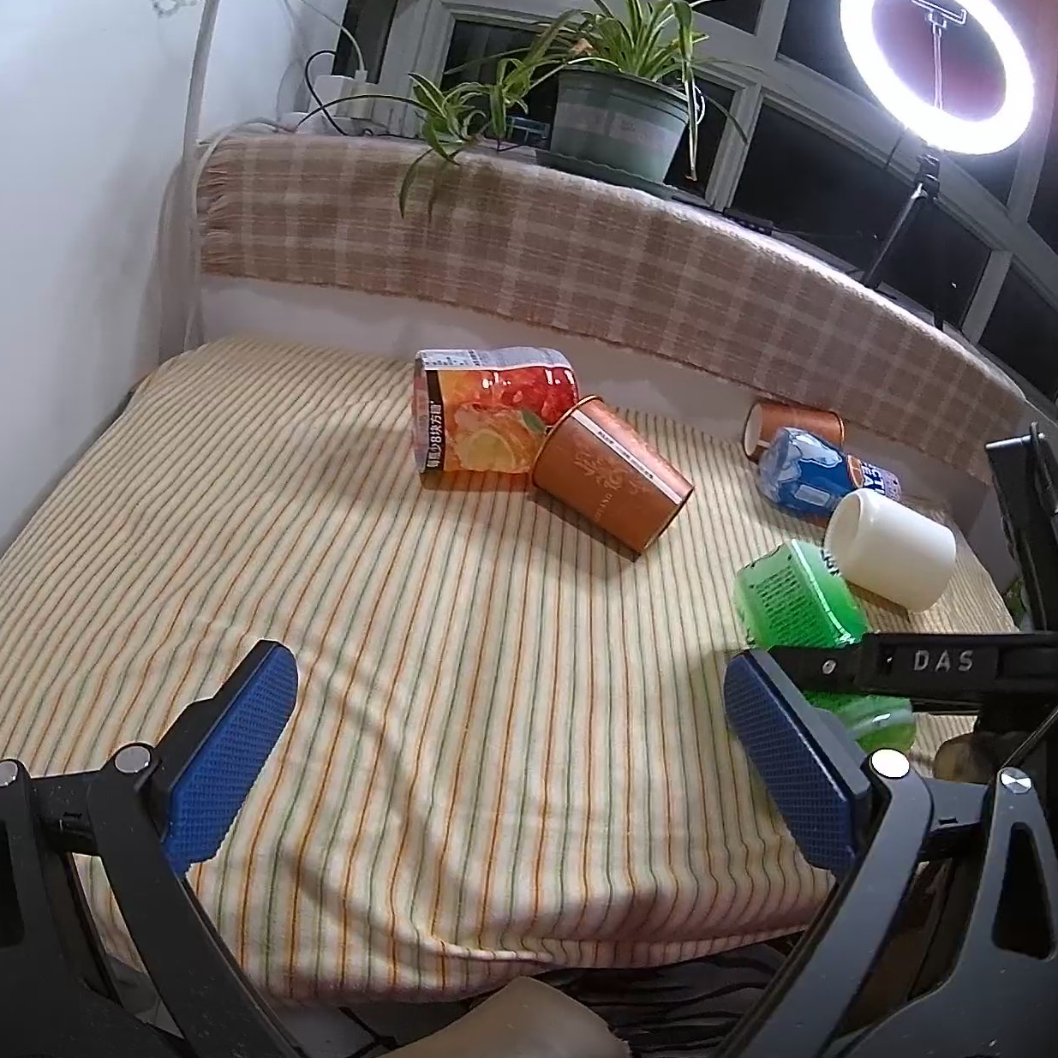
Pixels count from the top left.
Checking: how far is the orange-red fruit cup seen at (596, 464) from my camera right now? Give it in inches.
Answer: 11.8 inches.
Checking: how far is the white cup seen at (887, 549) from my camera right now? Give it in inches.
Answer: 12.0 inches.
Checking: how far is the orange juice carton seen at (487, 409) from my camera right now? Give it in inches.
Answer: 11.9 inches.
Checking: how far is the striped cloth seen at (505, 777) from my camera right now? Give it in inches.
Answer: 7.7 inches.
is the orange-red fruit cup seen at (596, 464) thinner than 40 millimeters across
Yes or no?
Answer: No.
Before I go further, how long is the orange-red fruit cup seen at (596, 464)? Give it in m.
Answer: 0.087 meters.
